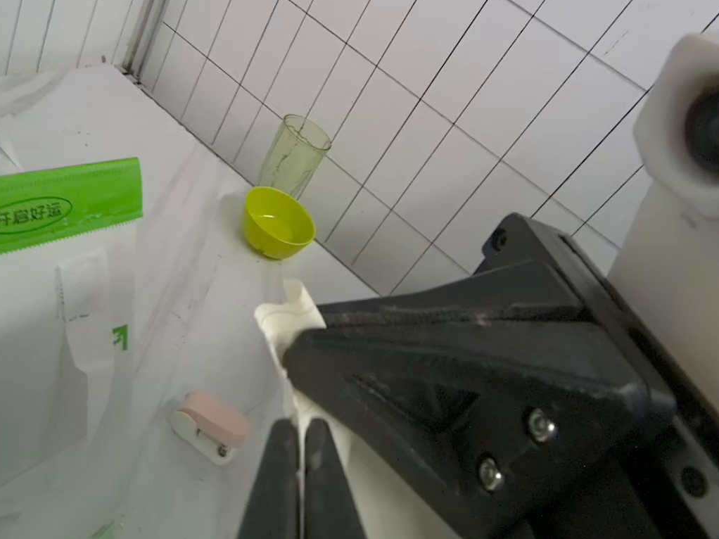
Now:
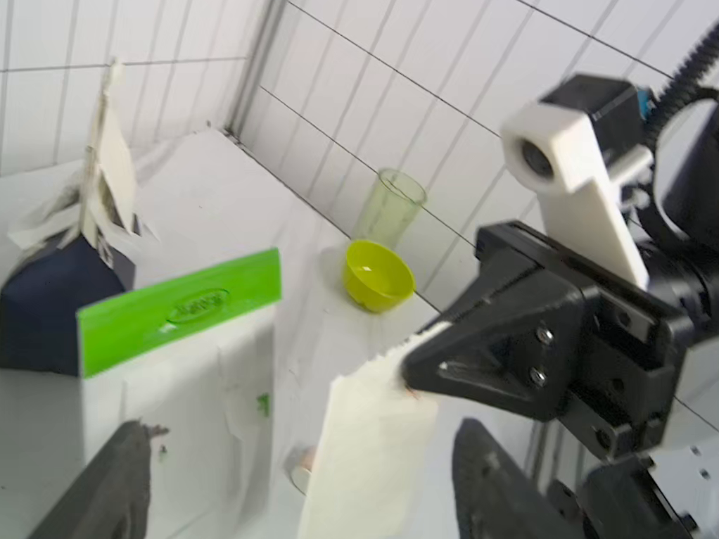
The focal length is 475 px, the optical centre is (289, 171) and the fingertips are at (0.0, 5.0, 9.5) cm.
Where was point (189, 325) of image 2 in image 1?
[14, 237]
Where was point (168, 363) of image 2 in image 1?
out of view
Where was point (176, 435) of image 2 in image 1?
out of view
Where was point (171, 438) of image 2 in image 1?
out of view
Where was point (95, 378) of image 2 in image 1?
out of view
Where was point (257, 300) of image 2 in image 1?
[111, 217]
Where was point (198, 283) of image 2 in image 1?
[26, 187]
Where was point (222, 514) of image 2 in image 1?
[64, 459]
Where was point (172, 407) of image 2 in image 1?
out of view
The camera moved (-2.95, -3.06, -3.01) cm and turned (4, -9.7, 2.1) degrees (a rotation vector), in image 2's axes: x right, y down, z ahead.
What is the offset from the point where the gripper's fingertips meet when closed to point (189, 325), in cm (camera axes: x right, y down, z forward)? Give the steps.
Same point in image 1: (14, 237)
Lens distortion: small
With the camera's turn undone = (14, 237) rotated by (-4, 9.7, -2.1) degrees = (113, 273)
Parallax in x = 113 - 189 = -76 px
Pixels from centre = 113 - 289 = -176 px
Depth = (focal length * move right - pixels from centre * move ahead) / parallax = (475 * (-2.95) - (-176) * (-3.01)) / (-76) = (-1401.25 - 529.76) / (-76) = -1931.01 / (-76) = 25.4 cm
Right of the camera ~ -5.4 cm
Down from the camera ~ 7.7 cm
Offset = (right, down, depth) - fingertips = (-5.4, 7.7, 25.4) - (0.0, 5.0, 9.5) = (-5.4, 2.7, 15.9) cm
Would closing now pinch that exact spot? no
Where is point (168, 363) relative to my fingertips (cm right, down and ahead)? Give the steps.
Same point in image 1: out of view, so can't triangulate
Depth by eye ~ 24.7 cm
Right of the camera ~ -6.3 cm
Down from the camera ~ 9.4 cm
Offset = (right, down, depth) - fingertips = (-6.3, 9.4, 24.7) - (0.0, 5.0, 9.5) = (-6.3, 4.4, 15.2) cm
Would closing now pinch that exact spot? no
